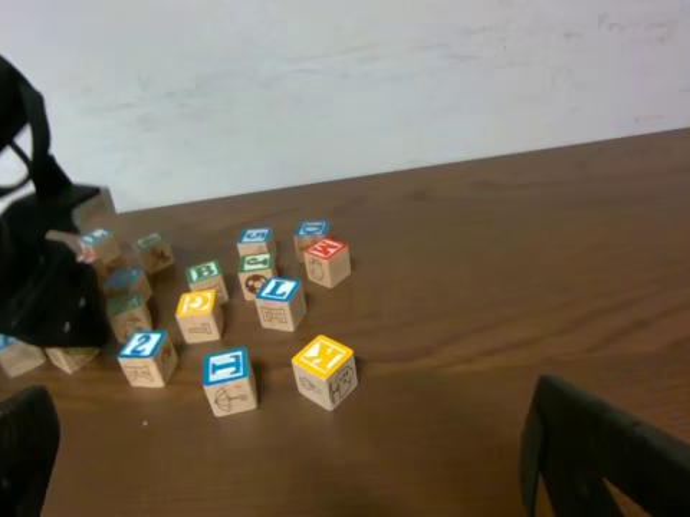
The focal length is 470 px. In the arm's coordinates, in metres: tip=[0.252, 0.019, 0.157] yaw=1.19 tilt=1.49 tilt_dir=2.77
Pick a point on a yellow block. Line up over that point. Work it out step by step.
Yellow block: pixel (324, 354)
Going straight down, the gripper lands: below the image
Error right in the image ≈ 0.002 m
Error up in the image ≈ 0.167 m
Image right, in the arm's axes = (cos(yaw), sin(yaw)) = (cos(1.19), sin(1.19)) = (0.372, 0.928)
Image up, in the arm's axes = (-sin(yaw), cos(yaw)) = (-0.928, 0.372)
Move = error right · image right + error up · image up = 0.002 · (0.372, 0.928) + 0.167 · (-0.928, 0.372) = (-0.154, 0.064) m
New position = tip + move = (0.252, 0.019) + (-0.154, 0.064) = (0.098, 0.083) m
Length of the move = √((-0.154)² + 0.064²) = 0.167 m
Already lined up (within 0.02 m)? 0.167 ≥ 0.02, so no
